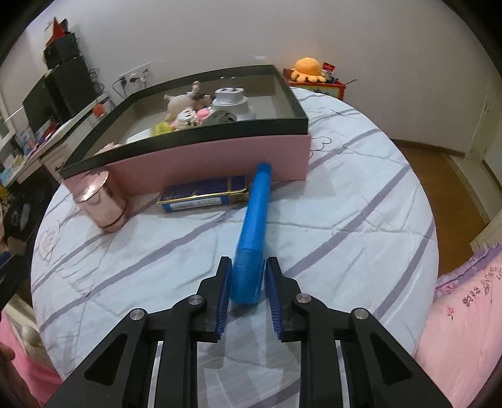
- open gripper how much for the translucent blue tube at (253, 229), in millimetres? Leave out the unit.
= 15
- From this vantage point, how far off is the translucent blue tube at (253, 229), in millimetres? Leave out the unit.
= 116
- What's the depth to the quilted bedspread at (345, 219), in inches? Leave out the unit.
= 5.3
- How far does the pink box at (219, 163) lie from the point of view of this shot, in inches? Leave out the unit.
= 6.0
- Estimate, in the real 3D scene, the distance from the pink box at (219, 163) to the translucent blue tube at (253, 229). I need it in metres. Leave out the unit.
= 0.067
